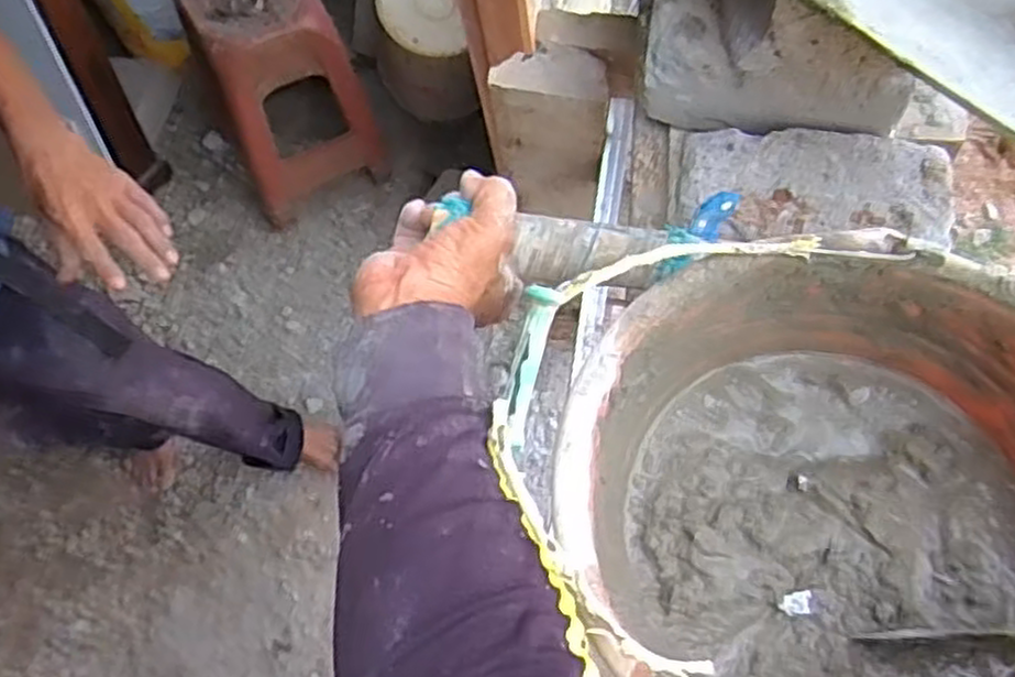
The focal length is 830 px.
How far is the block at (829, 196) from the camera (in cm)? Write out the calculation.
Endpoints: (673, 182), (953, 190)
Real size ≈ 21.3 cm
Apparent size = √((953 - 673)² + (190 - 182)²) = 280 px
Depth = focal length · real size / apparent size = 830 · 21.3 / 280 = 63.1 cm
